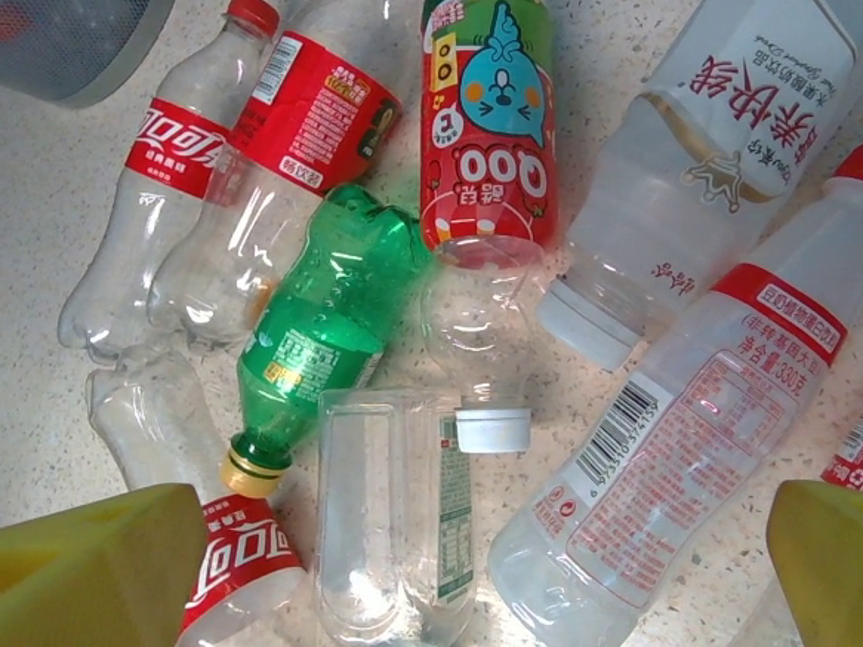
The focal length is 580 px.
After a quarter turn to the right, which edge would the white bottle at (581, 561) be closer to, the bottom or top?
Bottom.
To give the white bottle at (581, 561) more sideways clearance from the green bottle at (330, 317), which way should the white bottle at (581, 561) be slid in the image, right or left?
Right.
